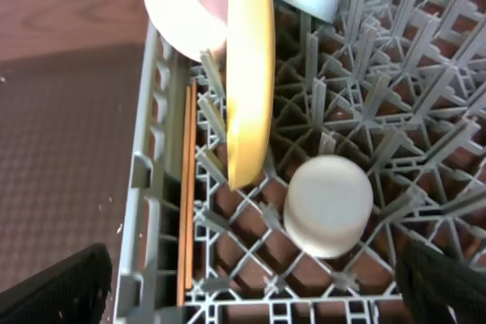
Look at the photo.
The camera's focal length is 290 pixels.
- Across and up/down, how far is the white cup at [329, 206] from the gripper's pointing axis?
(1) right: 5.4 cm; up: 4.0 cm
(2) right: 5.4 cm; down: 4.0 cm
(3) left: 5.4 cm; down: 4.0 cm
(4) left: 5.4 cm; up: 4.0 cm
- 2
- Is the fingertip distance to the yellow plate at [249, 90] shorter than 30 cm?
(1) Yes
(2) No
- 1
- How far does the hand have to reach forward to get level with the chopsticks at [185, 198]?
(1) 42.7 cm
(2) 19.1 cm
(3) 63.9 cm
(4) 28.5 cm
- 2
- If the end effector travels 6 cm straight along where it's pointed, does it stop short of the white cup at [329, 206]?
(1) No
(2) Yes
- 2
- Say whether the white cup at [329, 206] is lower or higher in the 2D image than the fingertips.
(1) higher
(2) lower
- 1
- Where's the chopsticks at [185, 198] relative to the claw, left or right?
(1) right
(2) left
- 2
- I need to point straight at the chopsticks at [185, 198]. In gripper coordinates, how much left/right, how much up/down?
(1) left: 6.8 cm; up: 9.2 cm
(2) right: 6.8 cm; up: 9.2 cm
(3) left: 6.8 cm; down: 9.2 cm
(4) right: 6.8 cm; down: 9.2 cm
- 3
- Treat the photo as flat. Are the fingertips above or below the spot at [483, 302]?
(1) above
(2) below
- 1
